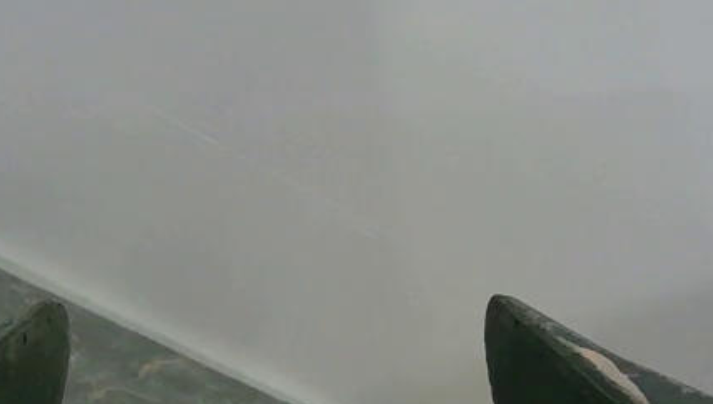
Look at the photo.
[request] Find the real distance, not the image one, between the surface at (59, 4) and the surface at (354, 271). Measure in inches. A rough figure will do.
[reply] 16 in.
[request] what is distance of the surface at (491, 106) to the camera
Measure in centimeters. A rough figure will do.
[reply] 72 cm.
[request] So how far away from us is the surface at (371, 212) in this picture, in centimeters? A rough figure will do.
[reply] 76 cm.
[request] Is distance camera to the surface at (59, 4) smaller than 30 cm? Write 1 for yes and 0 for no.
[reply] 0
